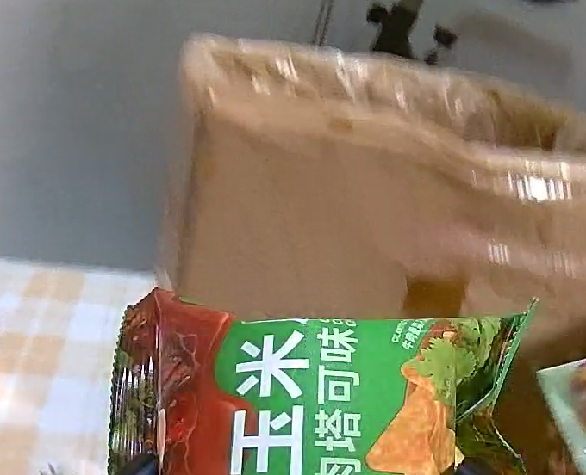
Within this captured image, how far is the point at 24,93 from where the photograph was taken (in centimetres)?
110.2

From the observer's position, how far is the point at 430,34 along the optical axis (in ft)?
4.55

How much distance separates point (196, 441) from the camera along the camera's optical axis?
0.12 metres

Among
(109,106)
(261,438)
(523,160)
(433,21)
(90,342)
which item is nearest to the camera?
(261,438)

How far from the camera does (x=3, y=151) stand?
1.11 metres

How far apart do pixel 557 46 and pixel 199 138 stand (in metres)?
1.43

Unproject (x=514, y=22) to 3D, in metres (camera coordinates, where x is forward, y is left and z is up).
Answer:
(1.479, -0.543, 0.547)

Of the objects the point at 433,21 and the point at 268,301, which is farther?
the point at 433,21

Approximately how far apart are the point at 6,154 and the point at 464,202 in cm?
105.8

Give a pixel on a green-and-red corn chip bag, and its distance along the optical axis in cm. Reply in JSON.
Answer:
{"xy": [310, 464], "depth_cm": 11.5}

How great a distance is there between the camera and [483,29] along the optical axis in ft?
5.04

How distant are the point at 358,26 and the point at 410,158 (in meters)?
1.59

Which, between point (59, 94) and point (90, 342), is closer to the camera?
point (90, 342)

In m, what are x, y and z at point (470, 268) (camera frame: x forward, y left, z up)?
(0.273, -0.077, -0.013)

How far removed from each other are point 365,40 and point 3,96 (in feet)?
3.33

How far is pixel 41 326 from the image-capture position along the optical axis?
17.90 inches

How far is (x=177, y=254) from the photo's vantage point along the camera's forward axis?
257 millimetres

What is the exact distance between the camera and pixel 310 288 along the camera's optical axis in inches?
10.52
